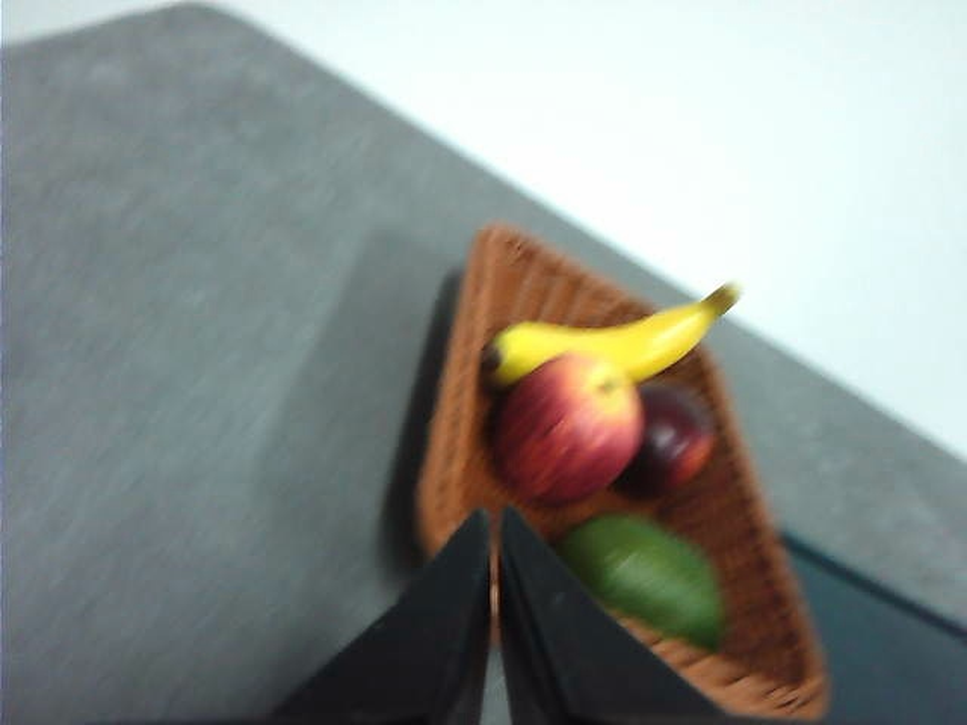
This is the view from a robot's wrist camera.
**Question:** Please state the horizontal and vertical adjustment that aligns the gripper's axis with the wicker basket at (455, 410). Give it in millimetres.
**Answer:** 18 to the left, then 52 down

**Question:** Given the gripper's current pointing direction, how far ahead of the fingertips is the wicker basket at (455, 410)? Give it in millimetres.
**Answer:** 167

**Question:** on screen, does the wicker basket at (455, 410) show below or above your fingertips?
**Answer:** above

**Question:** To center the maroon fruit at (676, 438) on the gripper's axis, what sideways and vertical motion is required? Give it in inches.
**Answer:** 4.0 to the right, then 4.1 down

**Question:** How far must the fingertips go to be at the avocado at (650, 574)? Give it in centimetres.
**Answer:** 18.5

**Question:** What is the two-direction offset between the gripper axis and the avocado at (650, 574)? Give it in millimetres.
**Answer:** 64 to the right, then 112 down

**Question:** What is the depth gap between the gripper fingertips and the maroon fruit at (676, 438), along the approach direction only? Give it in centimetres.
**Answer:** 24.0

